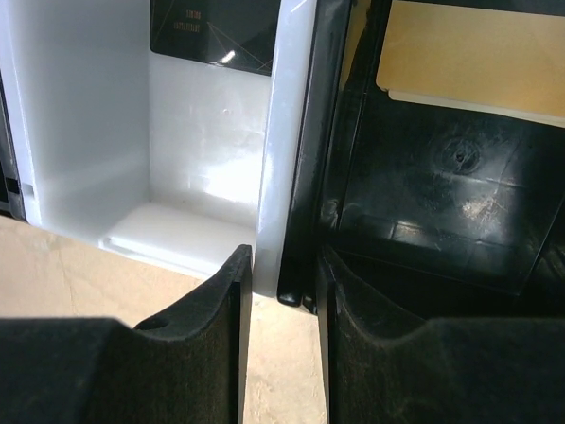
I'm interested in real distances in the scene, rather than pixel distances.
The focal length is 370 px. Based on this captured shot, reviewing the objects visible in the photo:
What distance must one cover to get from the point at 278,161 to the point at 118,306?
23.4 centimetres

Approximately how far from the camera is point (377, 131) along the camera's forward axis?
18.4 centimetres

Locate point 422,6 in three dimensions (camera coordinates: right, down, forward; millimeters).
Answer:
(56, -83, 147)

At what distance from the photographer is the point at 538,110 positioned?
0.499 feet

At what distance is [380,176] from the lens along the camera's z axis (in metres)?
0.19

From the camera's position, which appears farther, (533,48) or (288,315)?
(288,315)

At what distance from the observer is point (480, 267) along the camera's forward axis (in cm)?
18.1

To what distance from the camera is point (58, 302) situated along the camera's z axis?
0.32m

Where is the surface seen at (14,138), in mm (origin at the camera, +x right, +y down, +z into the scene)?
(-111, -30, 153)

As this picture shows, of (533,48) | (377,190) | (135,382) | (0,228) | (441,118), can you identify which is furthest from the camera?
(0,228)

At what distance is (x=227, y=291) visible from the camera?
95 millimetres

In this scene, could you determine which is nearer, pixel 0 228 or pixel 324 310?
pixel 324 310

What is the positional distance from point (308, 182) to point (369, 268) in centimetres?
8.6

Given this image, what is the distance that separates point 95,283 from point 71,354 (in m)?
0.30

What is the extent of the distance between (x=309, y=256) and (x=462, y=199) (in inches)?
3.67

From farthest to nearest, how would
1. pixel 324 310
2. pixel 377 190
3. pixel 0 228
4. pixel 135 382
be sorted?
pixel 0 228
pixel 377 190
pixel 324 310
pixel 135 382

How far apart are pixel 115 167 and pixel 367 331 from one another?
0.18 meters

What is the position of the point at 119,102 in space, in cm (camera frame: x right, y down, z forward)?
(-8.6, -5.8, 19.7)

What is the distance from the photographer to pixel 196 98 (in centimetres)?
21.9

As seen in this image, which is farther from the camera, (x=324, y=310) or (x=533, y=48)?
(x=533, y=48)

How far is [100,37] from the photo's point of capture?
17.5 centimetres

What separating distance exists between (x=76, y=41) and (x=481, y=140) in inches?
7.43

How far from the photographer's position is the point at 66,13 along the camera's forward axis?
158 millimetres
